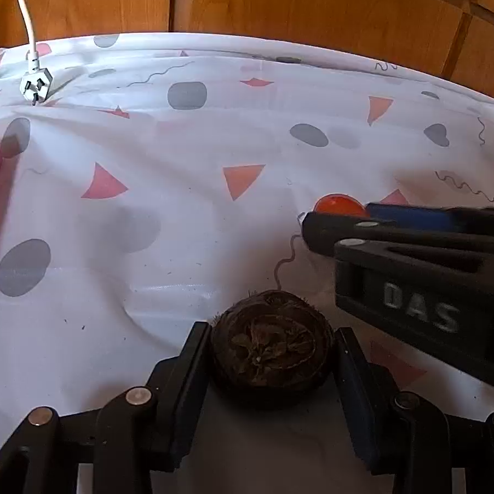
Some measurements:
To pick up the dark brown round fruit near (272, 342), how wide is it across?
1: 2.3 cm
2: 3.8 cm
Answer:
2
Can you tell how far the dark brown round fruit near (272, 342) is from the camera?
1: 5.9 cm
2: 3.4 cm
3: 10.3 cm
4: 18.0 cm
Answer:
3
